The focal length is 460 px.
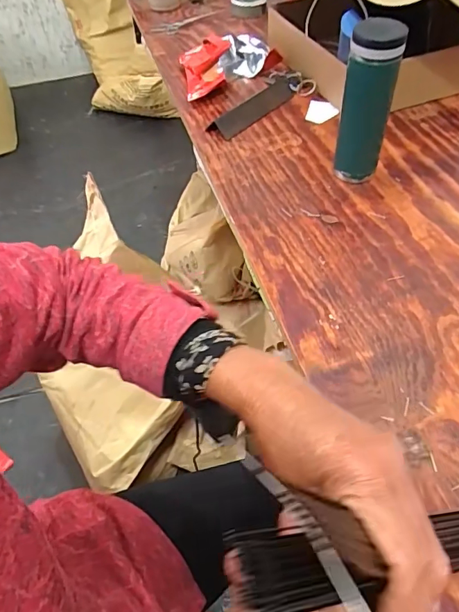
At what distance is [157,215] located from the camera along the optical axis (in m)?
1.950

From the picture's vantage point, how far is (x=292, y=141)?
28.65 inches

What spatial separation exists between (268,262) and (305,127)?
0.331 metres

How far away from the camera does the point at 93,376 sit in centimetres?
91.3

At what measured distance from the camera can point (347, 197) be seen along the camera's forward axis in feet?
2.057

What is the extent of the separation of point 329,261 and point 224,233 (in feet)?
1.360

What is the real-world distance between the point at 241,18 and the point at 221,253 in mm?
644

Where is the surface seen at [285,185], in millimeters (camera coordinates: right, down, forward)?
(80, -173, 658)

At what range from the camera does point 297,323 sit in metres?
0.485

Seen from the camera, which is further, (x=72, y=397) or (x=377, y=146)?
(x=72, y=397)

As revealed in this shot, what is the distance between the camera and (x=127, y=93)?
2567mm

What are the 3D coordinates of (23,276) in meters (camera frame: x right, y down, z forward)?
(-0.148, -0.021, 0.329)

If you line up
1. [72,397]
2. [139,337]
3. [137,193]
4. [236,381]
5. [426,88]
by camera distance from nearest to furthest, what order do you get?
[236,381] < [139,337] < [426,88] < [72,397] < [137,193]

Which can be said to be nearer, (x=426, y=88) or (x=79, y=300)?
(x=79, y=300)

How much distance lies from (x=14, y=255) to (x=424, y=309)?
40.3 cm

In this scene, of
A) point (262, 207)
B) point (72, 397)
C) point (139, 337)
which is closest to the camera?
point (139, 337)

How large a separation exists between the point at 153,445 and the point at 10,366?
0.551 m

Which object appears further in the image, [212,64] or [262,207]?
[212,64]

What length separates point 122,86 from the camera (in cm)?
257.6

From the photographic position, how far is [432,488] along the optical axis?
370mm

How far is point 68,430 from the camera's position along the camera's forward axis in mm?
916

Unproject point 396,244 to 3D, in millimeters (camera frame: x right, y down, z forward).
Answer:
(204, -75, 560)

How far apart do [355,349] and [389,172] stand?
0.324m
